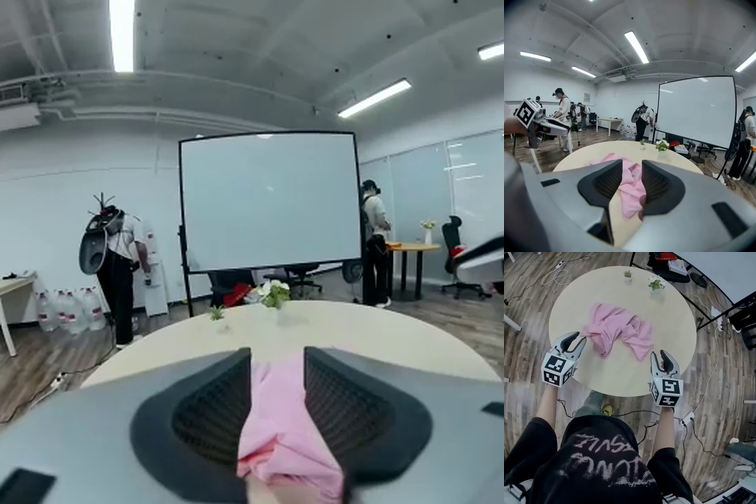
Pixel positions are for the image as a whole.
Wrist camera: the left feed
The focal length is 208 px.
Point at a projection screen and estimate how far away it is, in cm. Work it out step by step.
Pixel: (268, 206)
Endpoints: (182, 206), (358, 193)
Size in the image = sqrt((358 - 182)^2 + (206 - 193)^2) = 176 px
Actual size: about 116.8 cm
Depth = focal length * actual size / size in the image = 208 * 116.8 / 176 = 138.0 cm
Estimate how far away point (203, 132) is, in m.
3.12
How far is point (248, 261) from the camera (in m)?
1.33
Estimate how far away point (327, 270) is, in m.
4.65
